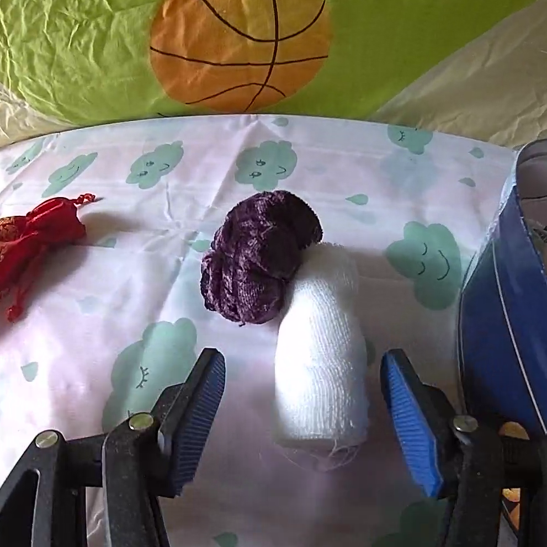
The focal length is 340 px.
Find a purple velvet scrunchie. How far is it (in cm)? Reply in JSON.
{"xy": [261, 255], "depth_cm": 11.7}
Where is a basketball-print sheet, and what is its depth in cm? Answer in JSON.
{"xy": [242, 32], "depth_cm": 20.8}
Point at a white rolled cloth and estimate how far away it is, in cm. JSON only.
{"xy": [319, 352], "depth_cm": 10.9}
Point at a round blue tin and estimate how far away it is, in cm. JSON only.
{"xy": [518, 346], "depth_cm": 8.9}
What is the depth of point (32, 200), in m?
0.225
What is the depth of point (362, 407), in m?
0.101
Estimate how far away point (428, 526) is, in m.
0.090
